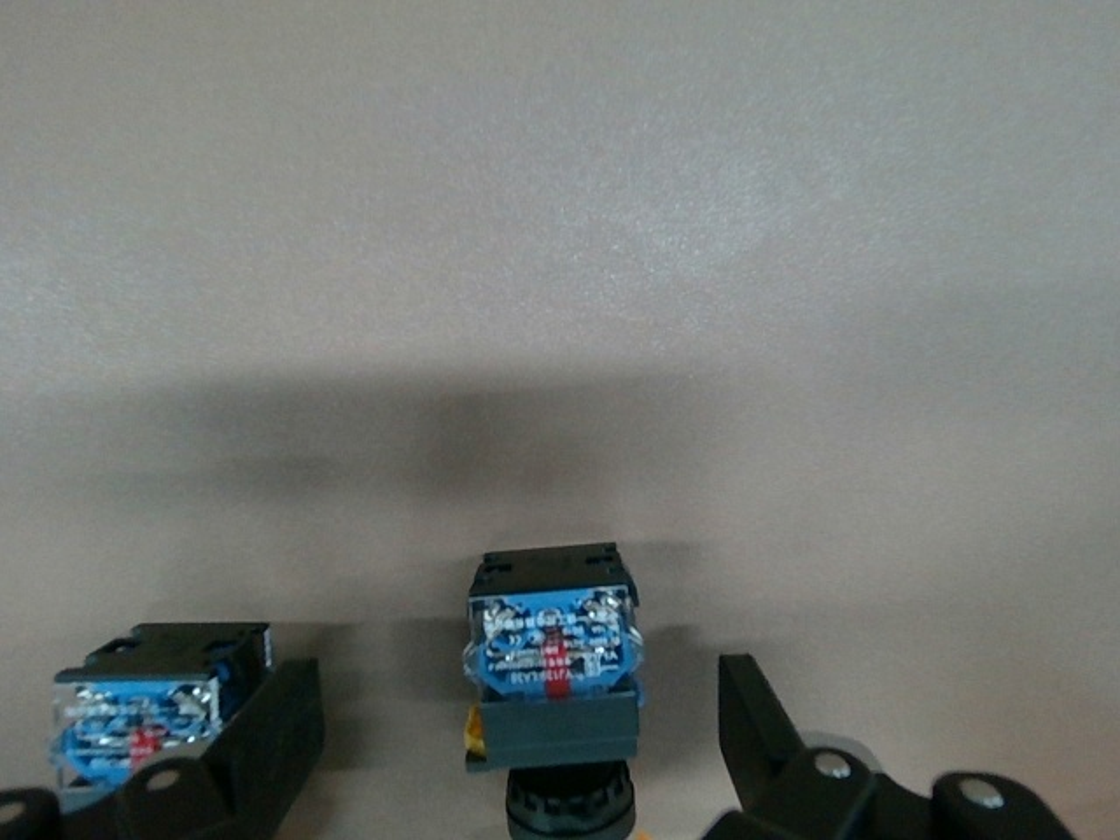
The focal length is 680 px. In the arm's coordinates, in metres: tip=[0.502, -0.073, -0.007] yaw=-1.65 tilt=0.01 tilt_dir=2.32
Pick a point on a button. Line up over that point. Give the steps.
Button: at (550, 674)
Going straight down, the gripper lands at: (519, 669)
Gap right in the image: about 0.007 m
Gap up in the image: about 0.010 m
Image right, in the arm's axes = (cos(yaw), sin(yaw)) = (cos(-1.65), sin(-1.65)) = (-0.079, -0.997)
Image up, in the arm's axes = (-sin(yaw), cos(yaw)) = (0.997, -0.079)
Move = gap right * image right + gap up * image up = 0.007 * (-0.079, -0.997) + 0.010 * (0.997, -0.079) = (0.009, -0.008) m
Target = tip + move = (0.502, -0.073) + (0.009, -0.008) = (0.511, -0.081) m
Distance to move = sqrt(0.009^2 + (-0.008)^2) = 0.012 m
Lined up before moving (within 0.02 m)? 0.012 < 0.02, so yes
